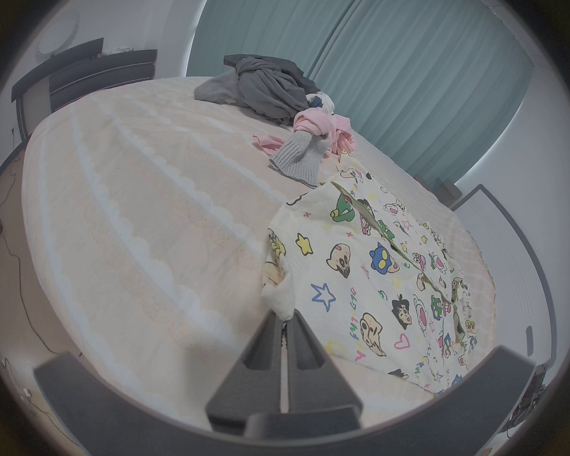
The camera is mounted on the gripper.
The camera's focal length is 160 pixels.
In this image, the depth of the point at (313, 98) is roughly 356 mm.
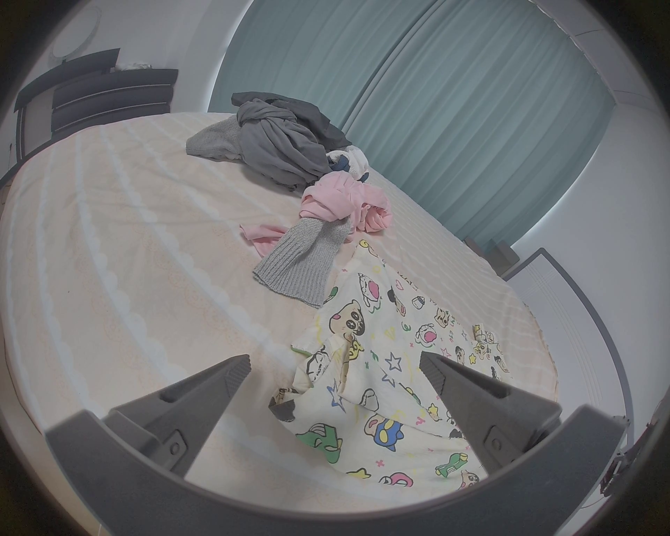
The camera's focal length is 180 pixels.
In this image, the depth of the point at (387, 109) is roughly 1013 mm.
